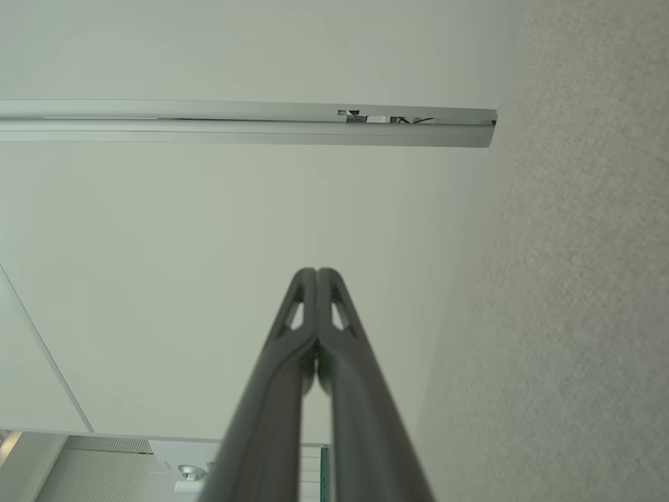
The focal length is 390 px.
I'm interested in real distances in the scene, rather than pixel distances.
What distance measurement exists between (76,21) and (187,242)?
15.87 inches

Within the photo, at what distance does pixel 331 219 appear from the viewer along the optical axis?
2.463ft

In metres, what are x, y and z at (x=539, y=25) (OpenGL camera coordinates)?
(0.146, 0.161, -0.279)

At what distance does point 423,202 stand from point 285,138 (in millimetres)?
278

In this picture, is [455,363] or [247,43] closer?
[455,363]

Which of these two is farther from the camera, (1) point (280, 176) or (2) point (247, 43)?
(1) point (280, 176)

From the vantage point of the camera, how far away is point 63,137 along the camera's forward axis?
2.145ft

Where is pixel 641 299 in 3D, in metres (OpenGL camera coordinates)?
(0.139, -0.022, -0.176)

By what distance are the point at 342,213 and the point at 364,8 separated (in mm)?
336

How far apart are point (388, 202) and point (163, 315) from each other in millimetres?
572

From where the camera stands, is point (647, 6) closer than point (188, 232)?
Yes

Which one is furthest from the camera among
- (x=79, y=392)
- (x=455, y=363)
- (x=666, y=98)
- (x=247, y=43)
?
(x=79, y=392)

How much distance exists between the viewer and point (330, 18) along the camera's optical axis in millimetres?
576

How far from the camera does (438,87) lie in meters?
0.628

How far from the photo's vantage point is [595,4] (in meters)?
0.216

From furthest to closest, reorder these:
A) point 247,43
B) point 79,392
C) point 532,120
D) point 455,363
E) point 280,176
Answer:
point 79,392, point 280,176, point 247,43, point 455,363, point 532,120

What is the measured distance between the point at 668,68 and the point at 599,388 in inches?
6.07

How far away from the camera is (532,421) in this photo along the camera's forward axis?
266 millimetres

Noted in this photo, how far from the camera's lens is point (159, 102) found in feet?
2.082

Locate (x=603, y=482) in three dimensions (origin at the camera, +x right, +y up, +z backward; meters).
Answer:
(0.138, -0.119, -0.194)

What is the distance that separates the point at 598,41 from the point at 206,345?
91.9 centimetres

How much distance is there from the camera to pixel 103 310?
0.870 metres

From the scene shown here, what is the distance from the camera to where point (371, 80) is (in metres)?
0.626
